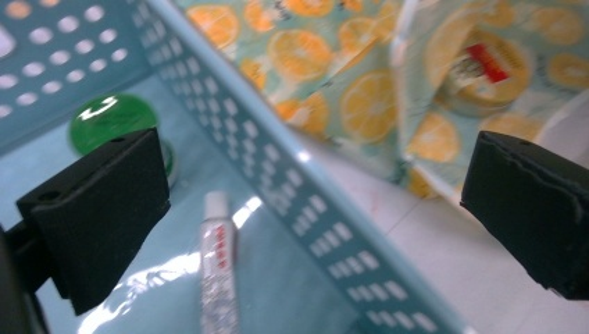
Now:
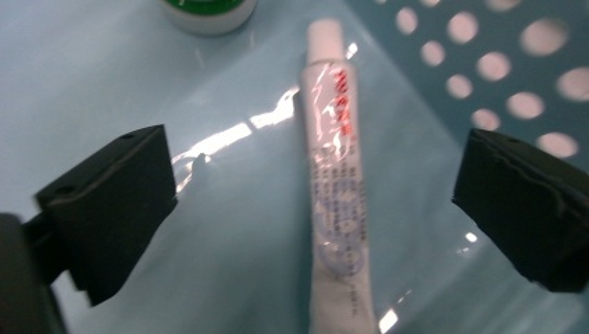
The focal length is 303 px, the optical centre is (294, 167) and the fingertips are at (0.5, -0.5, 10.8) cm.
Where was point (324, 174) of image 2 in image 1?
[207, 296]
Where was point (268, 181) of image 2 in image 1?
[178, 300]
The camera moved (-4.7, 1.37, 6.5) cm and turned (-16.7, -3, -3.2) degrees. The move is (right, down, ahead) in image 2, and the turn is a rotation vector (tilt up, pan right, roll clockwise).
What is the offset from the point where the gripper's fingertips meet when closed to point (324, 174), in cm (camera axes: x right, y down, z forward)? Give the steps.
Match in image 1: (207, 296)
Lens distortion: small
Without the rotation = (207, 296) rotated by (16.7, 3, 3.2) degrees = (225, 196)
Disparity in x = 225 - 324 = -99 px
Pixels from centre = 225 - 294 = -69 px
Depth = (focal length * move right - pixels from centre * move ahead) / disparity = (303 * (-4.7) - (-69) * 6.5) / (-99) = (-1424.1 - (-448.5)) / (-99) = -975.6 / (-99) = 9.9 cm
Right of the camera = (x - centre x) * depth / focal length = (324 - 294) * 9.9 / 303 = 1.0 cm
Down from the camera = (y - centre y) * depth / focal length = (174 - 167) * 9.9 / 303 = 0.2 cm
From the fingertips = (right, down, depth) - fingertips = (1.0, 0.2, 9.9) - (0.5, -0.5, 10.8) = (0.5, 0.7, -0.9) cm
Between the fingers? yes
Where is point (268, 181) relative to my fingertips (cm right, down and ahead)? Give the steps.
Match in image 1: (178, 300)
Lens distortion: small
Without the rotation = (178, 300) rotated by (16.7, 3, 3.2) degrees = (200, 197)
Disparity in x = 200 - 268 = -68 px
Pixels from centre = 200 - 294 = -94 px
Depth = (focal length * move right - pixels from centre * move ahead) / disparity = (303 * (-4.7) - (-94) * 6.5) / (-68) = (-1424.1 - (-611)) / (-68) = -813.1 / (-68) = 12.0 cm
Right of the camera = (x - centre x) * depth / focal length = (268 - 294) * 12.0 / 303 = -1.0 cm
Down from the camera = (y - centre y) * depth / focal length = (181 - 167) * 12.0 / 303 = 0.6 cm
From the fingertips = (right, down, depth) - fingertips = (-1.0, 0.6, 12.0) - (0.5, -0.5, 10.8) = (-1.5, 1.1, 1.2) cm
Between the fingers? maybe
